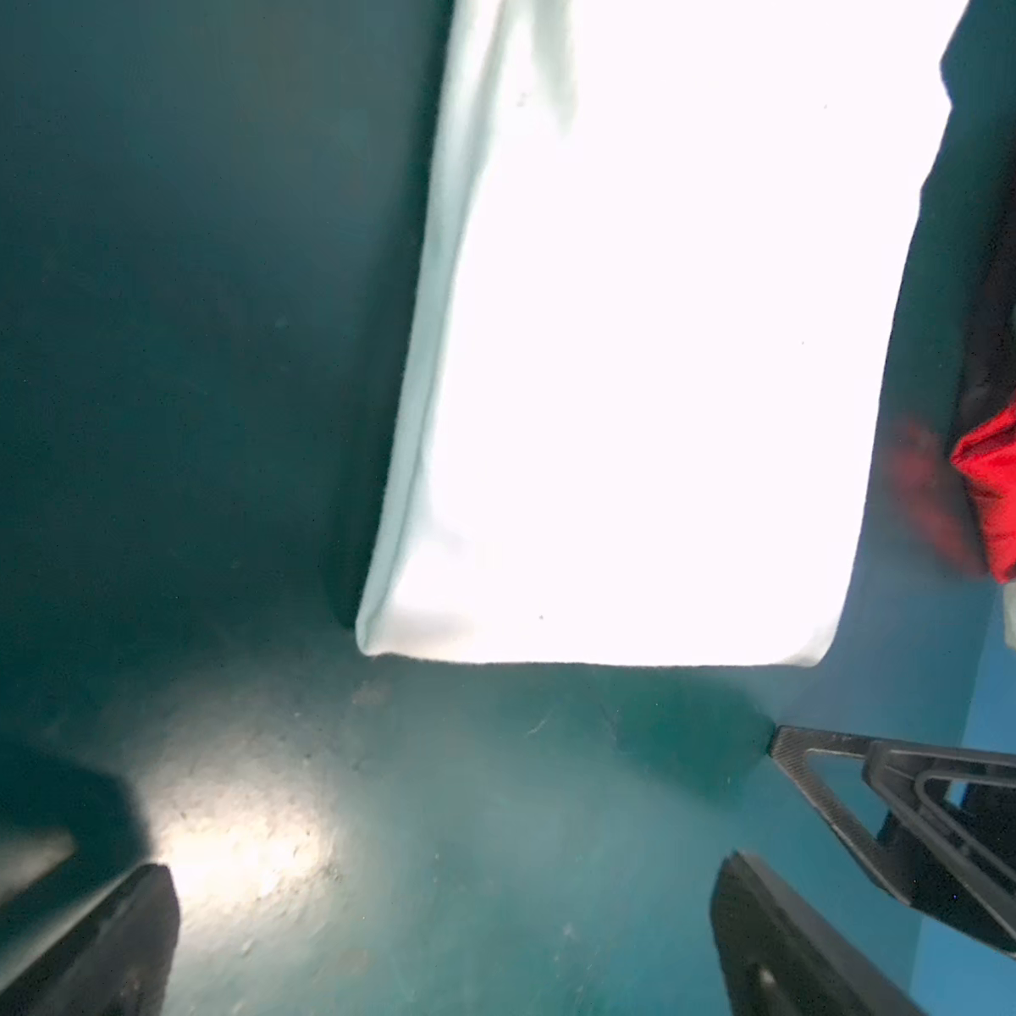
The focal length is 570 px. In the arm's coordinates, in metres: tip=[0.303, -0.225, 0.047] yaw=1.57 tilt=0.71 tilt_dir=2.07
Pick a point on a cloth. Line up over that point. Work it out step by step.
Cloth: at (681, 160)
Where the gripper would land: (332, 767)
Gap right in the picture ≈ 0.088 m
Gap up in the picture ≈ 0.127 m
Picture right, in the arm's axes = (cos(yaw), sin(yaw)) = (cos(1.57), sin(1.57)) = (0.001, 1.000)
Picture up, in the arm's axes = (-sin(yaw), cos(yaw)) = (-1.000, 0.001)
Move = gap right * picture right + gap up * picture up = 0.088 * (0.001, 1.000) + 0.127 * (-1.000, 0.001) = (-0.127, 0.088) m
Goal = tip + move = (0.303, -0.225) + (-0.127, 0.088) = (0.176, -0.137) m
Distance to move = sqrt((-0.127)^2 + 0.088^2) = 0.155 m
Already lined up (within 0.02 m)? 0.155 >= 0.02, so no
